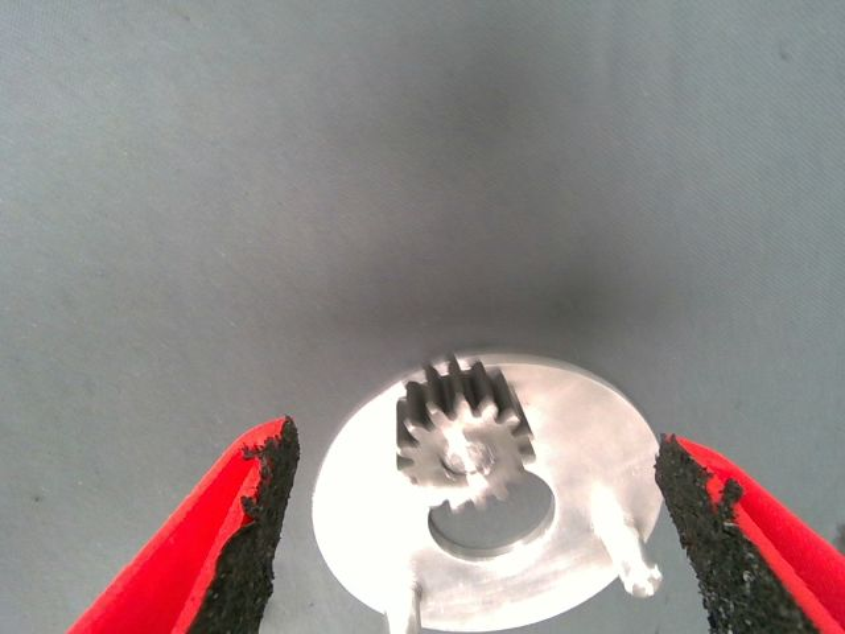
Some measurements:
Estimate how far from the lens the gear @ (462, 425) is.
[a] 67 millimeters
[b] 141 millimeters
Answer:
[b] 141 millimeters
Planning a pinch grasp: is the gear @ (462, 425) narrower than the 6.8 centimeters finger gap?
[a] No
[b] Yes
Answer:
[b] Yes
